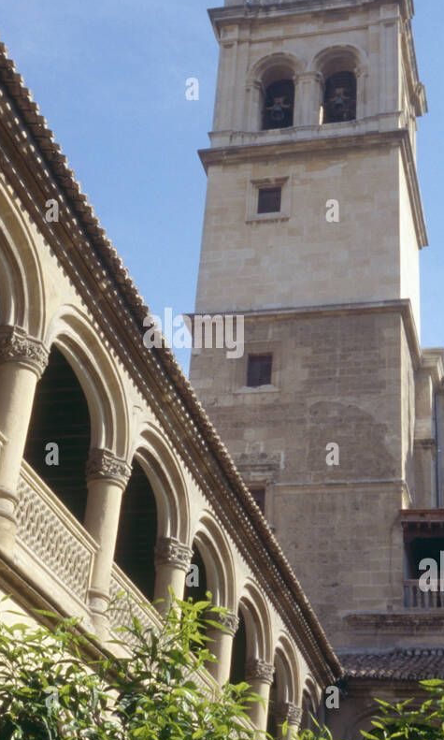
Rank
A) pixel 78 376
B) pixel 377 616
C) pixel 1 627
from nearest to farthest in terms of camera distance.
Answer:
1. pixel 1 627
2. pixel 78 376
3. pixel 377 616

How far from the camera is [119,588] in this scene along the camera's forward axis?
1334cm

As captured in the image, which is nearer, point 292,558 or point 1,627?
point 1,627

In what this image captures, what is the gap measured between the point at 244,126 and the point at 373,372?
8350 mm

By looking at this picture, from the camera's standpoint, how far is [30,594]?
10.7 meters

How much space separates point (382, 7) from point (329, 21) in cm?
146

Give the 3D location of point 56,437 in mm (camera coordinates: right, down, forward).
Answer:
(-1941, 789, 14713)

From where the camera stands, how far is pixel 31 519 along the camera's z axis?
36.8 feet

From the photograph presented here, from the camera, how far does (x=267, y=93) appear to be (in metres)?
34.0

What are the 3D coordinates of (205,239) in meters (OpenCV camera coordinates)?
(-0.42, -3.20, 30.97)

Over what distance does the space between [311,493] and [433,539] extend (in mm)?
2693

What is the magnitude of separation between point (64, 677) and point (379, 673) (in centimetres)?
1637

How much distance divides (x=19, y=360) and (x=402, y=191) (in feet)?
69.4

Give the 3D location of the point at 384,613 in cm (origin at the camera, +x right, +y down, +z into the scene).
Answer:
(318, 476, 2468)

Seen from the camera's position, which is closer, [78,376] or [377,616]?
[78,376]

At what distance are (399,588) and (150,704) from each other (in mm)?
18939

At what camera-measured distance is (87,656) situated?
11632mm

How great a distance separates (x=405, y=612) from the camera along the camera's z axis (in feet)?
80.8

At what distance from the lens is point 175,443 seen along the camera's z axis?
1481 centimetres

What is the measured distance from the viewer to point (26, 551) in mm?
10947

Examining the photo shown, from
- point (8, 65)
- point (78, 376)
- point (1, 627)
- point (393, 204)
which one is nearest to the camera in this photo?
point (1, 627)

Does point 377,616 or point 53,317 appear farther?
point 377,616

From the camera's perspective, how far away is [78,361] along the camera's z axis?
12.6m
